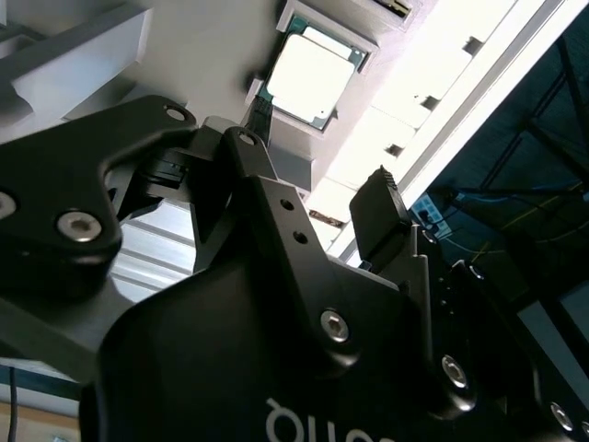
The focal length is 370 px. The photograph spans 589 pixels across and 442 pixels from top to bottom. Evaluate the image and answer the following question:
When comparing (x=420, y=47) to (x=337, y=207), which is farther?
(x=337, y=207)

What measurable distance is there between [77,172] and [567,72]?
1.20 m

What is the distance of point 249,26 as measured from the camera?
208mm

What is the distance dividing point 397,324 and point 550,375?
4.4 centimetres

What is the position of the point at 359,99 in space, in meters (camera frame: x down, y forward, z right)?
(-0.077, 0.235, 0.043)

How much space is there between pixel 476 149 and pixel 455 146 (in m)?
1.02

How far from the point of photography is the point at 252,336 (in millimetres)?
68

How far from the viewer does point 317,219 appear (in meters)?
0.31

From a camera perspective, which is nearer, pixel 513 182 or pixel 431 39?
pixel 431 39

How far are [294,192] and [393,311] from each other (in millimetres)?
40

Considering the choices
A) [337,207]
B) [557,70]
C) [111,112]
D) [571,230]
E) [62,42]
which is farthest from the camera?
[571,230]

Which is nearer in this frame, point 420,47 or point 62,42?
point 62,42

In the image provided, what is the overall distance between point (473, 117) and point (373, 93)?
7.2cm

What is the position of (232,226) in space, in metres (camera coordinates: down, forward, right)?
(0.002, 0.099, -0.016)

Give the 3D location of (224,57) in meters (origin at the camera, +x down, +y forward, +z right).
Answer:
(-0.098, 0.220, -0.041)

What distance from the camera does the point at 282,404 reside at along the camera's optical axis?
6.0cm

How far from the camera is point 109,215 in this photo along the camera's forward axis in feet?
0.23

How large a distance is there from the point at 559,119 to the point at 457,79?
1106 mm

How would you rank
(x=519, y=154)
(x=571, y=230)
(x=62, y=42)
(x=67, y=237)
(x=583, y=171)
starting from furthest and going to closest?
1. (x=571, y=230)
2. (x=519, y=154)
3. (x=583, y=171)
4. (x=62, y=42)
5. (x=67, y=237)

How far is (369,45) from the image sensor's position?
20.2 cm

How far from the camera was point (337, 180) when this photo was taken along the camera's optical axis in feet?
0.93

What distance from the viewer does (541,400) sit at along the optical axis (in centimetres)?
8.3

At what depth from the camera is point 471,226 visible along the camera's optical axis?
52.84 inches
